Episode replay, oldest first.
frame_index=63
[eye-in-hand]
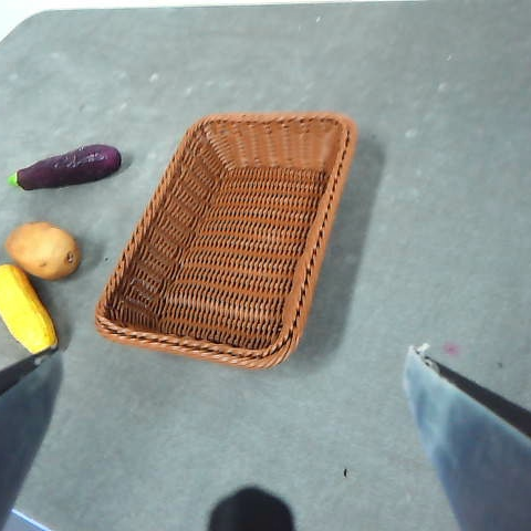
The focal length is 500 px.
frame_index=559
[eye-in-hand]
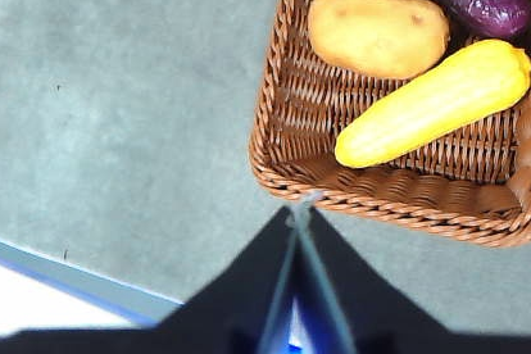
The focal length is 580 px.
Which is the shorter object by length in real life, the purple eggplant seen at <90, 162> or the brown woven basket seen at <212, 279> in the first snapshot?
purple eggplant

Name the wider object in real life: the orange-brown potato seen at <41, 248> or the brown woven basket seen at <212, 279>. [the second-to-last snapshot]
brown woven basket

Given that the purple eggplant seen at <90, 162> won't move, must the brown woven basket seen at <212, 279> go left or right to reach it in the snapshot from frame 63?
left

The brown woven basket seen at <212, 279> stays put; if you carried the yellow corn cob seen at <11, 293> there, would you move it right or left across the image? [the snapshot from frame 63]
right

